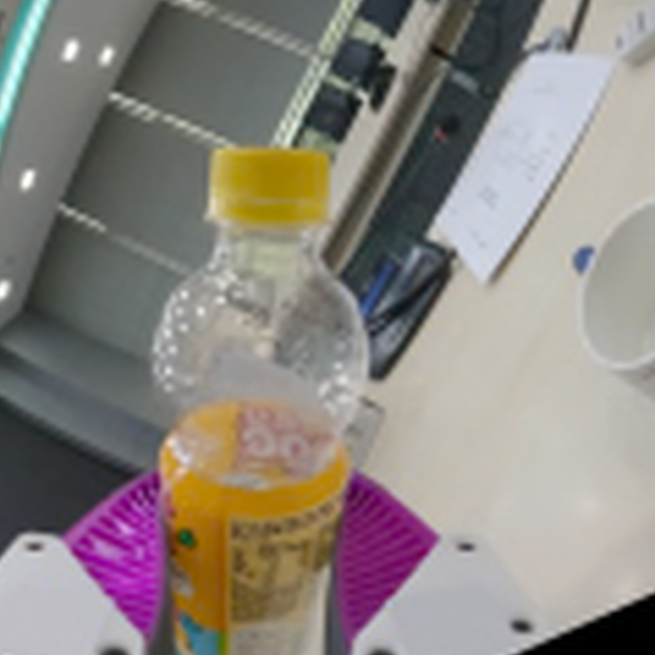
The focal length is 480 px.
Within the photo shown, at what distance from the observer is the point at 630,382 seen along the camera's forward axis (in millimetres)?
207

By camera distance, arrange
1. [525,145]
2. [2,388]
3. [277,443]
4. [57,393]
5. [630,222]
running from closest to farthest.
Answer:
1. [277,443]
2. [630,222]
3. [525,145]
4. [2,388]
5. [57,393]

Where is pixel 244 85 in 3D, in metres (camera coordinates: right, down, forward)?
(-0.821, -2.579, 4.629)

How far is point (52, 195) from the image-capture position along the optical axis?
4.336 metres

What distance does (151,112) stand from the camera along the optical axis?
4560 mm

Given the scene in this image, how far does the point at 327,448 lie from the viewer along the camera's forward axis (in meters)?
0.109

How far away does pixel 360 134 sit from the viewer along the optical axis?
198.0 centimetres

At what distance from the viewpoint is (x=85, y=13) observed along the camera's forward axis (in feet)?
9.677

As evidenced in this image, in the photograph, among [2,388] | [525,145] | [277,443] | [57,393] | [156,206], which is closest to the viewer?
[277,443]

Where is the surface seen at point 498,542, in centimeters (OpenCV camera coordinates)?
(13.4, 16.2, 32.1)

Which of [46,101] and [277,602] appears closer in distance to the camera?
[277,602]

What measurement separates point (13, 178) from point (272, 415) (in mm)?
4346

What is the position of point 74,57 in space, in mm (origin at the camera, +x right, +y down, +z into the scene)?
(-2101, -2298, 3217)

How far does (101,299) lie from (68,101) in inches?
92.12

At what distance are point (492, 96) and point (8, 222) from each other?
4.026 m

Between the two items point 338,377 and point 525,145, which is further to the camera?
point 525,145

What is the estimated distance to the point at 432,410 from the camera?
20.31 inches

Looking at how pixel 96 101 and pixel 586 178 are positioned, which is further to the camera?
pixel 96 101

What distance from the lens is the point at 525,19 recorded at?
1.777 m

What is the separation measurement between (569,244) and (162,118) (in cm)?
511.6

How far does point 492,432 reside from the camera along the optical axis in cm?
39.8

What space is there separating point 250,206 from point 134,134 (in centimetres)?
536.5

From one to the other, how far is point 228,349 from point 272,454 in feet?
0.082
